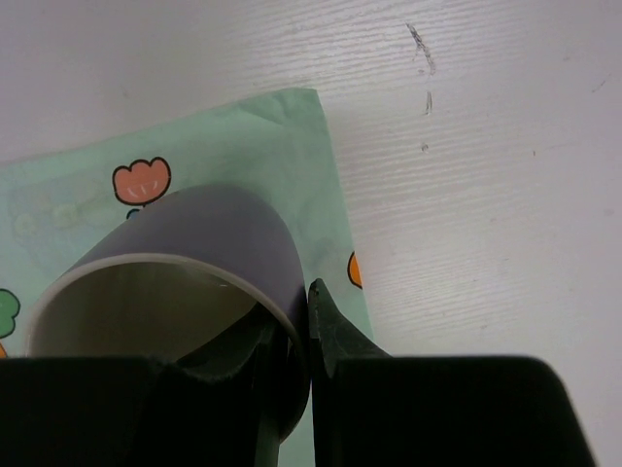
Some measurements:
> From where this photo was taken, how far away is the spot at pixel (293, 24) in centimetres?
19.2
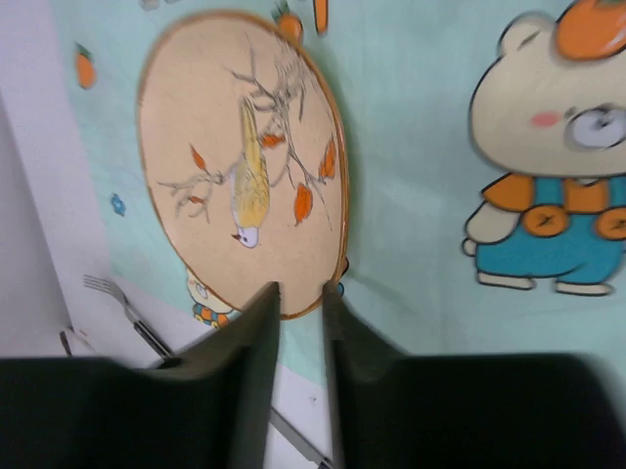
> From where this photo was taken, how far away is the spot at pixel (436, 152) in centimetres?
18.3
